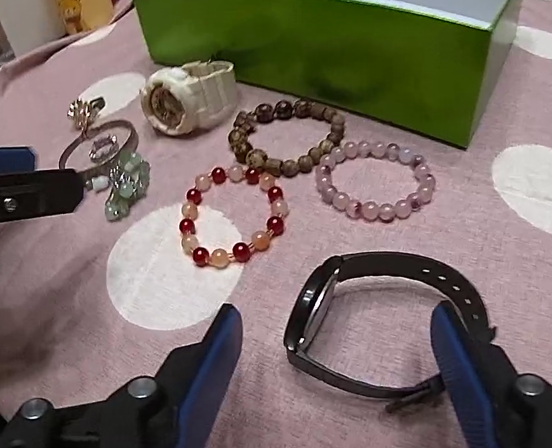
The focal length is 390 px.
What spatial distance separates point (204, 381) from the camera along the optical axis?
0.086 meters

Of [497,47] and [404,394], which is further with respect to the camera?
[497,47]

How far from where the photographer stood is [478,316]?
0.124m

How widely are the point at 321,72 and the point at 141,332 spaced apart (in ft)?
0.566

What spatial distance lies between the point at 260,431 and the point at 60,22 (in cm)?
55.5

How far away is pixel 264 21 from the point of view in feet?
0.707

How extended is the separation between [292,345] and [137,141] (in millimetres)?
181

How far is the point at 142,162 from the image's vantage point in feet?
0.740

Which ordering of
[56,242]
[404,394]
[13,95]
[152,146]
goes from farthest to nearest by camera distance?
1. [13,95]
2. [152,146]
3. [56,242]
4. [404,394]

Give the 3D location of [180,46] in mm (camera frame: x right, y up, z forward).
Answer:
(-80, 137, 280)

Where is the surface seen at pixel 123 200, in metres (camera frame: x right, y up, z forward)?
(-0.087, 0.013, 0.209)

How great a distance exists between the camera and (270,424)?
0.130m

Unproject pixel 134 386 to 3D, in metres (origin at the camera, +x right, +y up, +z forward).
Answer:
(-0.032, -0.036, 0.077)

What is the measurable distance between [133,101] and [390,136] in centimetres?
19.6

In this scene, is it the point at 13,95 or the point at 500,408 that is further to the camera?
the point at 13,95

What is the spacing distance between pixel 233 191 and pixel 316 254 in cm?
5.9

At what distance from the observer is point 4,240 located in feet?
0.692

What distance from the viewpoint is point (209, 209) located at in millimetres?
199

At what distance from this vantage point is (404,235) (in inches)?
6.72

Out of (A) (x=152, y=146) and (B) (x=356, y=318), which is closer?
(B) (x=356, y=318)

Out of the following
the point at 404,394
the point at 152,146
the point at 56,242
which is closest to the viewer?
the point at 404,394

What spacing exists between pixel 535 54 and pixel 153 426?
366 mm

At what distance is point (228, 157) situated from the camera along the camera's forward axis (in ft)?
0.726
